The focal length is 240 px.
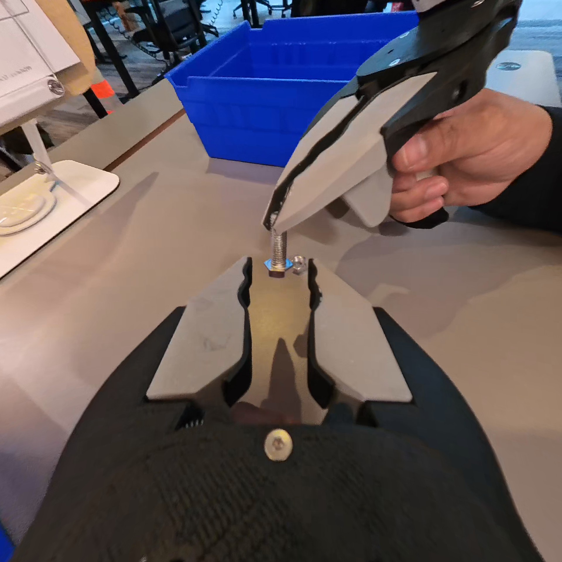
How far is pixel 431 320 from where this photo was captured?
0.19 meters

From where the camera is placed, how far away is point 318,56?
0.36 meters

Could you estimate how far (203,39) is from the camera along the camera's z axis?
263.0cm

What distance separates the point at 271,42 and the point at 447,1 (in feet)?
1.12

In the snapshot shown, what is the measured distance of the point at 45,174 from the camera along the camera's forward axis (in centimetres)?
36.7

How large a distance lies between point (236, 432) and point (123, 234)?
0.31 m

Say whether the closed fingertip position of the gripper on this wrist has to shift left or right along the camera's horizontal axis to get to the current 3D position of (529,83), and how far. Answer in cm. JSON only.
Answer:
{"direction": "right", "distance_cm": 39.4}

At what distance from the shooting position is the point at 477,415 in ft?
0.51

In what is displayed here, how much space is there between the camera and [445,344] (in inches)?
7.13

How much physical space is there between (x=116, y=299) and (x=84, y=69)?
25.9 cm

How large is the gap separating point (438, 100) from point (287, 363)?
0.18m

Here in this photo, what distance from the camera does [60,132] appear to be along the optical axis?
2.30 meters

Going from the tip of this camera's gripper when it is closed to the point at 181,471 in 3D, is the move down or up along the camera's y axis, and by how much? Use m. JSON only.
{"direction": "down", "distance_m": 0.052}

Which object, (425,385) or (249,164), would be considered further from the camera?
(249,164)

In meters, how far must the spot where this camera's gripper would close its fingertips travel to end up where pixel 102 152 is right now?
0.45

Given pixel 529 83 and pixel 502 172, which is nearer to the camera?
pixel 502 172

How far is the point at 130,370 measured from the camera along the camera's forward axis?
69mm

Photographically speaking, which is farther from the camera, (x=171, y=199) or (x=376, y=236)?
(x=171, y=199)

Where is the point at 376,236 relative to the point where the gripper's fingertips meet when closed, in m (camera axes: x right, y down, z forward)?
(0.100, -0.032, 0.092)

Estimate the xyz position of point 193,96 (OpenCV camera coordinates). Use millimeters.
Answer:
(-102, -216, 275)

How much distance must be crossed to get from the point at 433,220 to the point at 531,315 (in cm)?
10.6

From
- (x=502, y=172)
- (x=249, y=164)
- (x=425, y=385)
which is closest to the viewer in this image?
(x=425, y=385)

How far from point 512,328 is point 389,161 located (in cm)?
16.5

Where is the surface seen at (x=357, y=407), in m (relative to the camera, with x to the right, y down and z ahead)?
(0.021, 0.034, 0.064)

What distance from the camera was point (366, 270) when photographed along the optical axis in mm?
224

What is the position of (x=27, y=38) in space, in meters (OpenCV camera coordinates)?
(-0.236, -0.225, 0.220)

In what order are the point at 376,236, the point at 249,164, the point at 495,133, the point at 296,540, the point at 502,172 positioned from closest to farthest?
the point at 296,540
the point at 495,133
the point at 502,172
the point at 376,236
the point at 249,164
